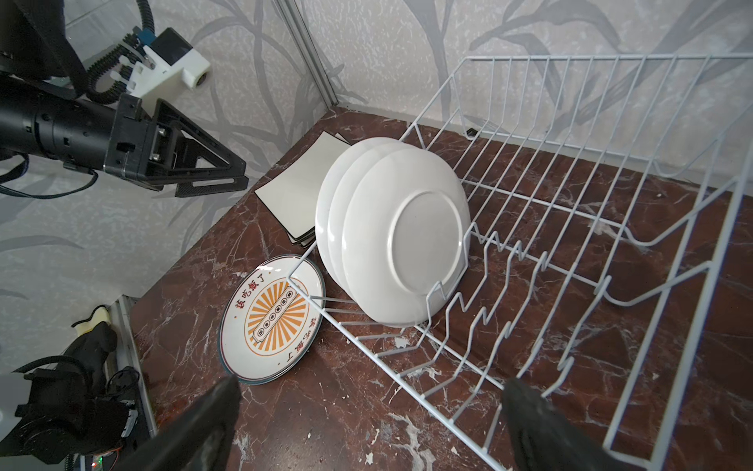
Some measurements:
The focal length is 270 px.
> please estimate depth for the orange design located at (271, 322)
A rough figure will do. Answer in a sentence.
I'd say 44 centimeters.
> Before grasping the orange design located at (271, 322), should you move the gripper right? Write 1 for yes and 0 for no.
0
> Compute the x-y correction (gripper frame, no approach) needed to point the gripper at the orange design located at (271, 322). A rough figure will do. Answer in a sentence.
You'd move 15 centimeters left and 23 centimeters down.
